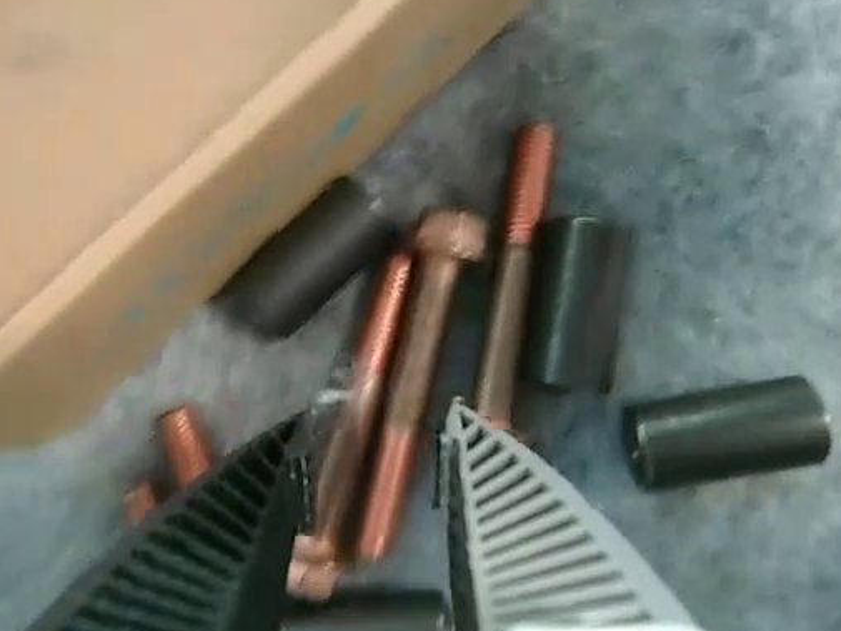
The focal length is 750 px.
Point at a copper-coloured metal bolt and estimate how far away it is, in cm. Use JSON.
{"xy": [348, 443], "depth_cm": 16.4}
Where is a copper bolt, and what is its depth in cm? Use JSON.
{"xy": [452, 238], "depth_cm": 15.9}
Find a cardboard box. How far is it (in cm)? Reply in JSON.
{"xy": [79, 115], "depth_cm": 18.8}
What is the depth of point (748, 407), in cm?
14.7
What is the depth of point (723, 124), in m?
0.167
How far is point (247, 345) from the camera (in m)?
0.179
